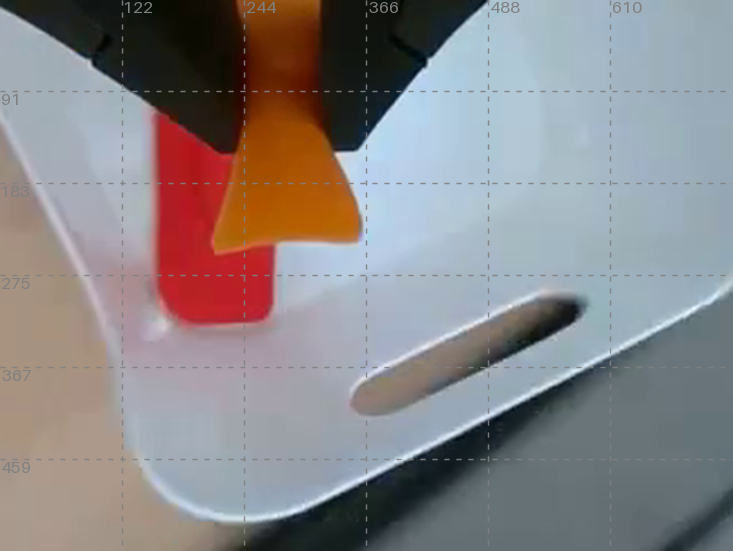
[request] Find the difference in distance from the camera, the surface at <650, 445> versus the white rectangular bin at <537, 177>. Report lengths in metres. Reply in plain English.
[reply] Close to 1.195 m.
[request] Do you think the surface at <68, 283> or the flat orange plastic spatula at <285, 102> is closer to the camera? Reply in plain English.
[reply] The closer one is the flat orange plastic spatula at <285, 102>.
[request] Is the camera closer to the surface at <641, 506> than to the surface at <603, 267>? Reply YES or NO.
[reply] NO
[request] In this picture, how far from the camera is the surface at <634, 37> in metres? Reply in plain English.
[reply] Its depth is about 0.209 m.
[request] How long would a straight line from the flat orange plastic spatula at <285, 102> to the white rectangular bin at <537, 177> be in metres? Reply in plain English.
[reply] 0.140 m
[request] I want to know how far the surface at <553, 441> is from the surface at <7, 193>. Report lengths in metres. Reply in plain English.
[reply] 1.275 m or so.
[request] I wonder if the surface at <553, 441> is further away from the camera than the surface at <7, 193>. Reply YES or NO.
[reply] YES
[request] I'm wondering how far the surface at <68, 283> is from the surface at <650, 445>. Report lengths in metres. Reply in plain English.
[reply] roughly 1.411 m
